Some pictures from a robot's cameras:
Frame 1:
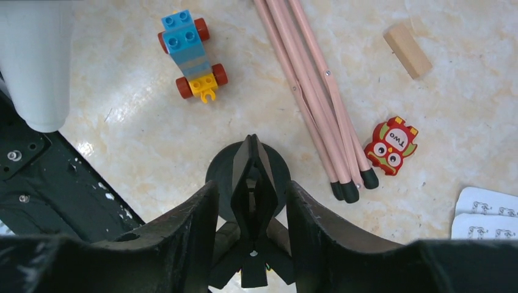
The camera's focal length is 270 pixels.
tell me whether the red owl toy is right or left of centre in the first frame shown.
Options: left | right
right
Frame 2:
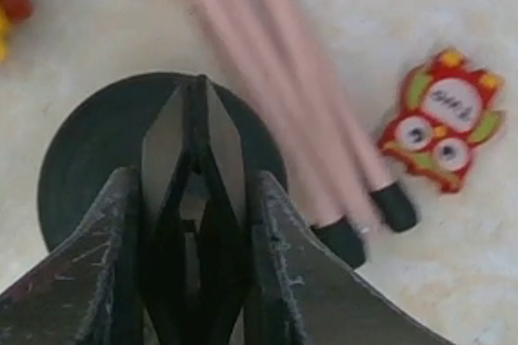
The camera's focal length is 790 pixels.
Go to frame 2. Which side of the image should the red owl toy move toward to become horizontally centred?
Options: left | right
left
